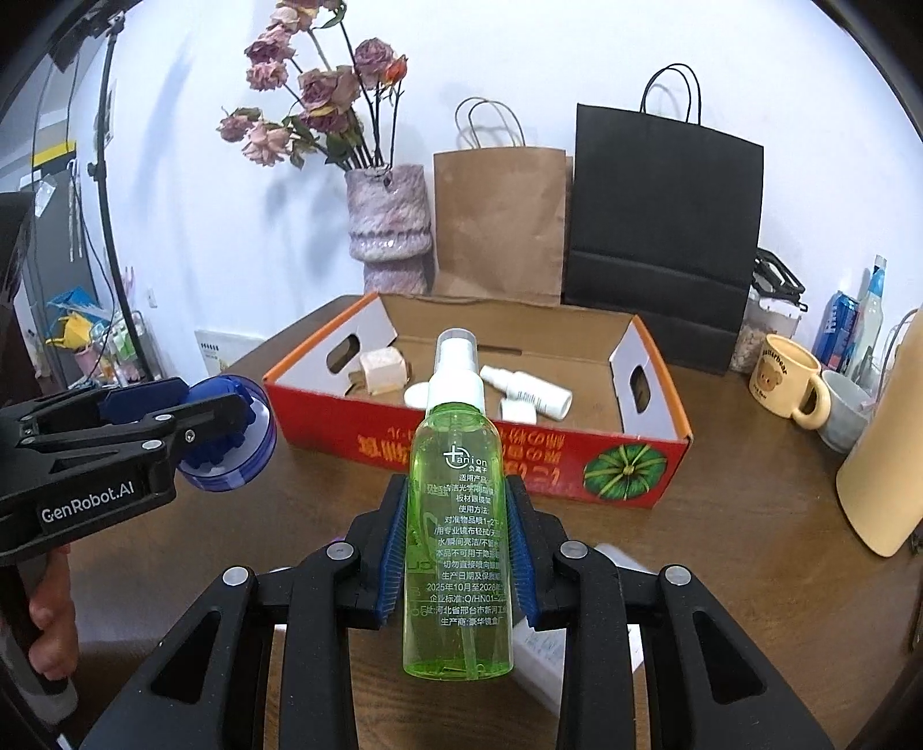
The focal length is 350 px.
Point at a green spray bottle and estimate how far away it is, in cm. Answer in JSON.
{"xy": [456, 569], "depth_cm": 8.6}
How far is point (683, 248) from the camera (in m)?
0.344
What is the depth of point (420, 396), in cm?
33.4
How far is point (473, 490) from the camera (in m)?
0.099
